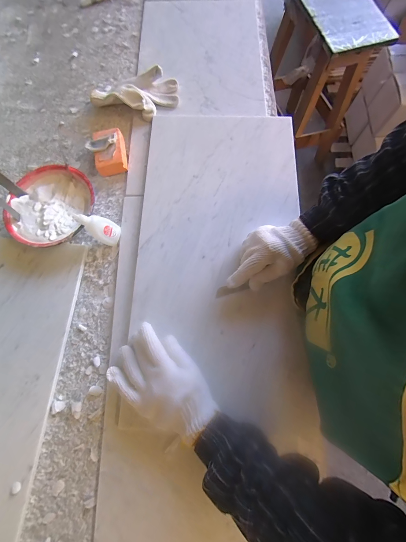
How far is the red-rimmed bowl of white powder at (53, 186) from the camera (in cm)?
46.1
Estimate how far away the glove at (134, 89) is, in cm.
53.3
